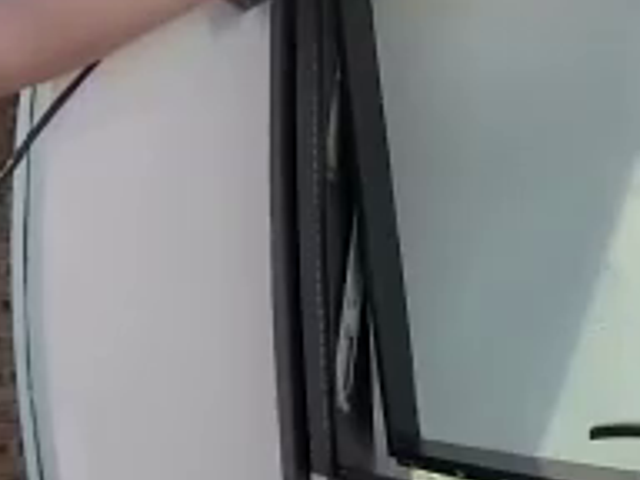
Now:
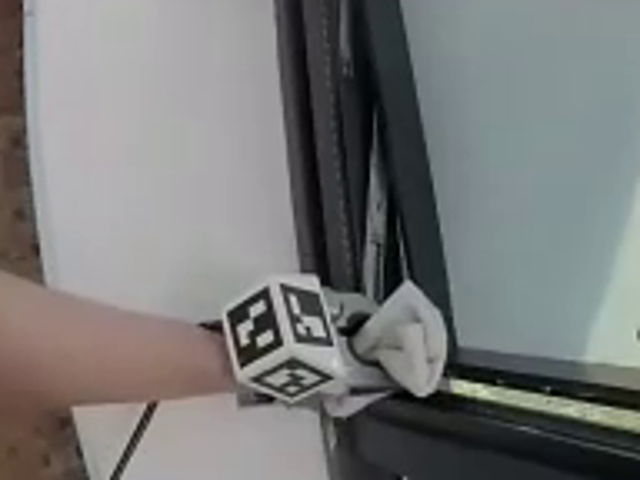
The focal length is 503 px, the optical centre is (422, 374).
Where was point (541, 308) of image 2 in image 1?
[501, 407]
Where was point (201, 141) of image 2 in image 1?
[191, 230]
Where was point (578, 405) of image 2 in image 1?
out of view
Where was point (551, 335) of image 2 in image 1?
[509, 432]
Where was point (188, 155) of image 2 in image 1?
[178, 242]
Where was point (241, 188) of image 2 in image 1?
[225, 277]
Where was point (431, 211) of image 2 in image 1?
[402, 312]
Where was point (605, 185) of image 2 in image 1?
[562, 296]
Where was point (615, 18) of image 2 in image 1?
[577, 147]
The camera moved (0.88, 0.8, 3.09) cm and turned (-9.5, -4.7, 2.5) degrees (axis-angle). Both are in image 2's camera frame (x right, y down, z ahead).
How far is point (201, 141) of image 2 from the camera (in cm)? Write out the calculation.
In image 1: (191, 230)
Lens distortion: too large to triangulate
Estimated depth ≈ 46.0 cm
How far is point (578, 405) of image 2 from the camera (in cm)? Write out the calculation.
In image 1: out of view, so can't triangulate
Estimated depth ≈ 43.9 cm
